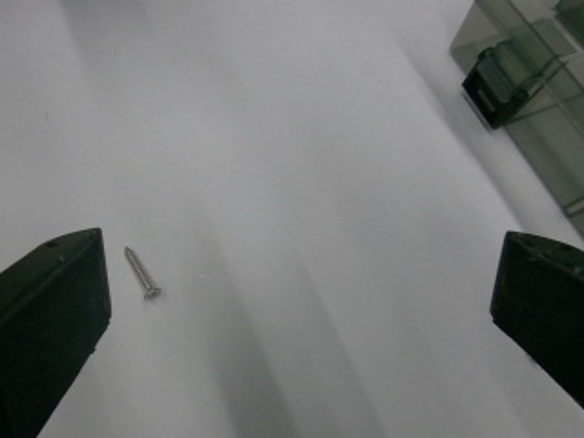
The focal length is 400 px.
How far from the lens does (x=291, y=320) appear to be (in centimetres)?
15.4

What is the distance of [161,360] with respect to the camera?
0.478ft

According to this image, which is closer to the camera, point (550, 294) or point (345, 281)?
point (550, 294)

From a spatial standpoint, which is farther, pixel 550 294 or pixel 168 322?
pixel 168 322

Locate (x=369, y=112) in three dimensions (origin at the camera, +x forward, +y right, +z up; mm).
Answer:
(190, 36, 51)

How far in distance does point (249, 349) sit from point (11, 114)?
0.16 metres

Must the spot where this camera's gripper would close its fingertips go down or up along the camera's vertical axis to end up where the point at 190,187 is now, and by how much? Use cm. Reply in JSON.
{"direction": "up", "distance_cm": 2.0}

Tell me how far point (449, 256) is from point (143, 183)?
0.439 ft

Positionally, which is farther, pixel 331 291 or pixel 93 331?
pixel 331 291

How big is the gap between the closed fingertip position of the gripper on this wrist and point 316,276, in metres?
0.05

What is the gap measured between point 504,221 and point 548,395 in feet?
0.22

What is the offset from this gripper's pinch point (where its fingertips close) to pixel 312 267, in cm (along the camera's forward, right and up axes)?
(4.9, 0.7, -1.3)

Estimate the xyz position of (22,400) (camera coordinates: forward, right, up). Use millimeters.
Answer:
(56, -40, -27)

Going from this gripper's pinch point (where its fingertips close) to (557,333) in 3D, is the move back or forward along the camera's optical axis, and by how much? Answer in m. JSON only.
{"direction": "back", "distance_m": 0.037}

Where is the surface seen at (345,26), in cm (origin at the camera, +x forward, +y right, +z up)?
(20.9, 2.8, 10.1)

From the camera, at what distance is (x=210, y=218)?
167 millimetres

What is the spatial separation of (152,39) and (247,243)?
12.2 cm

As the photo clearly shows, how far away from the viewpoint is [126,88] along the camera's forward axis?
0.619 feet

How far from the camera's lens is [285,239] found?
165mm

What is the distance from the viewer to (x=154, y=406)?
140mm

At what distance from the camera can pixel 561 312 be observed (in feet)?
0.24

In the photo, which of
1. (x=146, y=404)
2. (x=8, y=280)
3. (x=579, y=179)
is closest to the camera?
(x=8, y=280)

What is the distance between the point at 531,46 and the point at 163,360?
0.18 metres

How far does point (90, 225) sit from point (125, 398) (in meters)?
0.07

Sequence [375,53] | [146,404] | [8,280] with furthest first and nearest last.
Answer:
[375,53] → [146,404] → [8,280]

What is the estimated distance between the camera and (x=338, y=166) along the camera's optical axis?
0.587 ft

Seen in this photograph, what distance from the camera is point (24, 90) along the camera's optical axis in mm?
185
